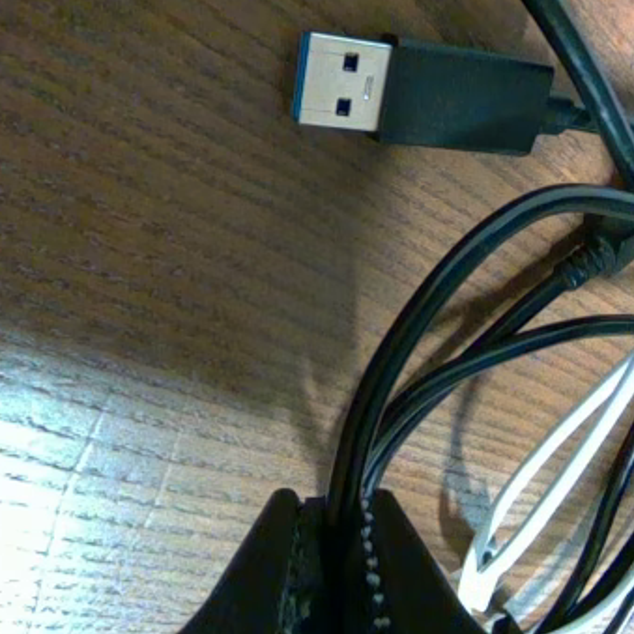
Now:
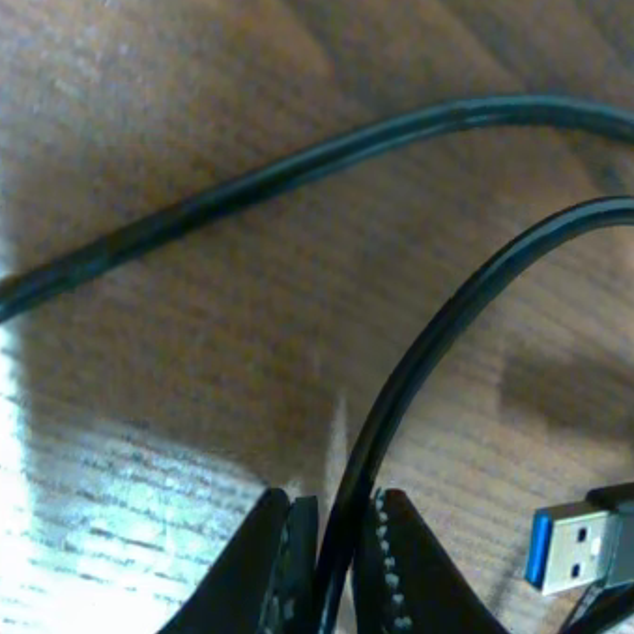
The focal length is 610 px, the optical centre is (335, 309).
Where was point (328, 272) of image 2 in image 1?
[19, 37]
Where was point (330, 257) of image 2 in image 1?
[19, 15]
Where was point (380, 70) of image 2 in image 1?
out of view
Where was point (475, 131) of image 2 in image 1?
out of view
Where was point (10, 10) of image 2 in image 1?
out of view
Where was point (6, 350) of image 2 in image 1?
out of view
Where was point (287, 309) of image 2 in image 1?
out of view
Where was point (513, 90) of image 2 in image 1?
out of view
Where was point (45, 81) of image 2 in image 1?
out of view
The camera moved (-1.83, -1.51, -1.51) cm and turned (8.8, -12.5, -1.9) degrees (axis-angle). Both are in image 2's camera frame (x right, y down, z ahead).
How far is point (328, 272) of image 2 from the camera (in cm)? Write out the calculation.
In image 1: (19, 37)
Lens distortion: small
With the camera's turn undone = (19, 37) rotated by (-8.8, 12.5, 1.9) degrees = (191, 152)
Parallax in x = 191 − 328 = -137 px
Pixels from centre = 191 − 335 = -144 px
Depth = (focal length × move right − pixels from centre × move ahead) ÷ parallax = (610 × (-1.83) − (-144) × (-1.51)) ÷ (-137) = (-1116.3 − 217.44) ÷ (-137) = -1333.74 ÷ (-137) = 9.7 cm
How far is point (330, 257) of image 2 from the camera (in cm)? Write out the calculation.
In image 1: (19, 15)
Lens distortion: small
With the camera's turn undone = (19, 15) rotated by (-8.8, 12.5, 1.9) degrees = (192, 134)
Parallax in x = 192 − 330 = -138 px
Pixels from centre = 192 − 335 = -143 px
Depth = (focal length × move right − pixels from centre × move ahead) ÷ parallax = (610 × (-1.83) − (-143) × (-1.51)) ÷ (-138) = (-1116.3 − 215.93) ÷ (-138) = -1332.23 ÷ (-138) = 9.7 cm
